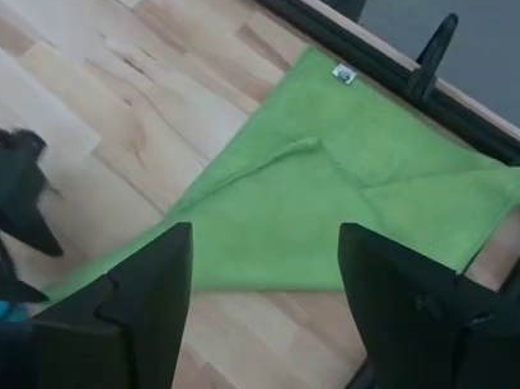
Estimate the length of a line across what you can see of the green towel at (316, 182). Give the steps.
True span: about 24.2 cm
Endpoints: (311, 48), (321, 288)
Apparent span = sqrt((321 - 311)^2 + (288 - 48)^2) = 240 px
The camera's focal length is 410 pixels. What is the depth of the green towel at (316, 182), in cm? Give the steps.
Depth = focal length * true span / apparent span = 410 * 24.2 / 240 = 41.3 cm
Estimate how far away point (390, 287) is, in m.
0.08
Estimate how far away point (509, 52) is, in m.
1.32
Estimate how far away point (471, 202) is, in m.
0.36
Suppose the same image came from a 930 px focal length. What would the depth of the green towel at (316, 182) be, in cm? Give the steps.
Depth = focal length * true span / apparent span = 930 * 24.2 / 240 = 93.8 cm
